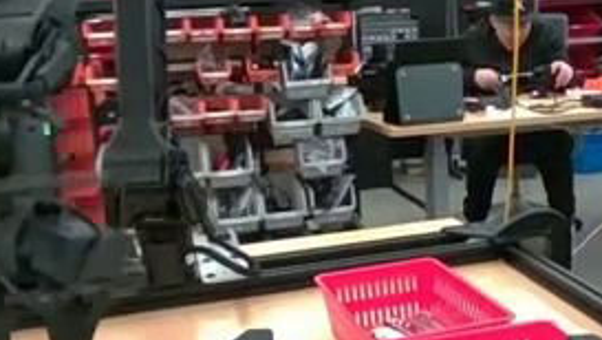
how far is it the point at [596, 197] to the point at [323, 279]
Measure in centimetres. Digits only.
341.1

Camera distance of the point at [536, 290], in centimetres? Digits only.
68.7

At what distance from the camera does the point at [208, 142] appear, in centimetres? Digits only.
236.4

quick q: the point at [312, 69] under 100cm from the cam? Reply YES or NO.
NO

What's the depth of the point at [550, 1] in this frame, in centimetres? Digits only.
465.2

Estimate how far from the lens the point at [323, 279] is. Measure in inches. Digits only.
23.8

